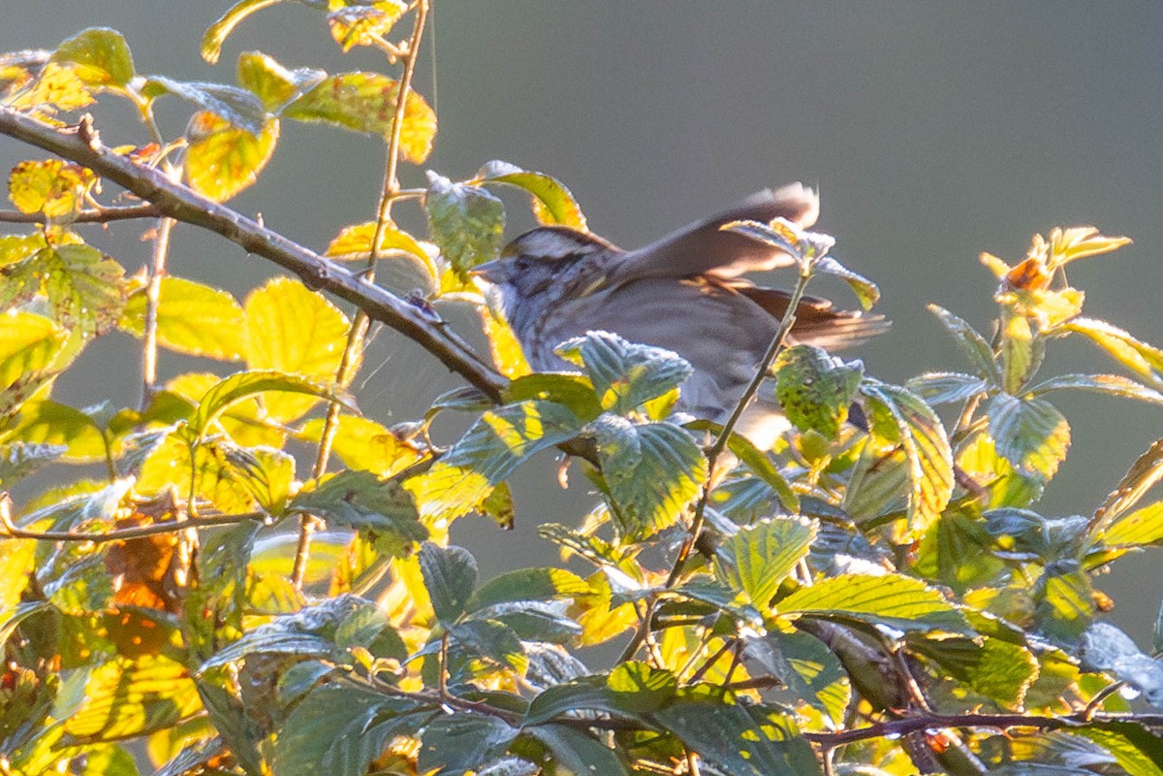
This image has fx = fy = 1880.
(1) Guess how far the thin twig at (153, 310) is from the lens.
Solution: 72 centimetres
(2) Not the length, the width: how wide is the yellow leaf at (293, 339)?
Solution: 4 centimetres
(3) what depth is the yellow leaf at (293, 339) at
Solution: 73 centimetres
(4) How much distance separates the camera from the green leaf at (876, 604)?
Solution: 55 centimetres
